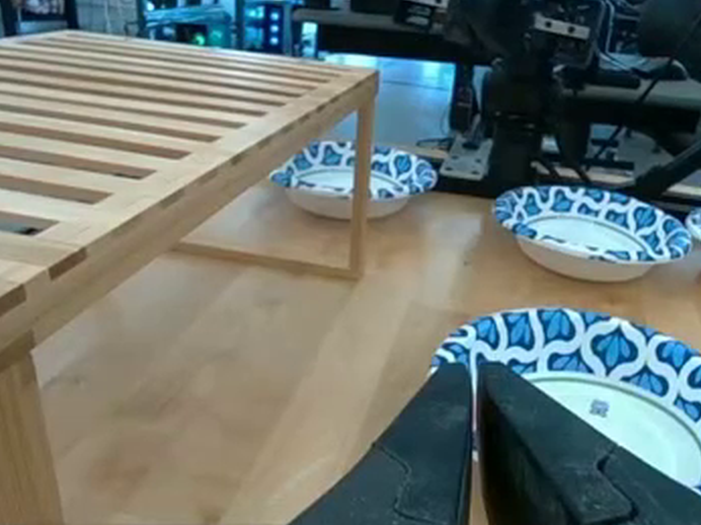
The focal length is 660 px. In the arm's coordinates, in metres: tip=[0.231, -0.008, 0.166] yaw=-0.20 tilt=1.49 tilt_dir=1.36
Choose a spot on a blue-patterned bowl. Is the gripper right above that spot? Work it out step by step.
Blue-patterned bowl: pixel (651, 394)
Spot straight below the gripper: below the picture
Offset right in the picture ≈ 0.148 m
Offset up in the picture ≈ 0.249 m
Picture right, in the arm's axes = (cos(yaw), sin(yaw)) = (cos(-0.20), sin(-0.20)) = (0.980, -0.199)
Picture up, in the arm's axes = (-sin(yaw), cos(yaw)) = (0.199, 0.980)
Move = offset right × picture right + offset up × picture up = 0.148 × (0.980, -0.199) + 0.249 × (0.199, 0.980) = (0.195, 0.215) m
Target = tip + move = (0.231, -0.008) + (0.195, 0.215) = (0.426, 0.207) m
Distance to move = √(0.195² + 0.215²) = 0.290 m
Lined up (within 0.02 m)? 0.290 ≥ 0.02, so no
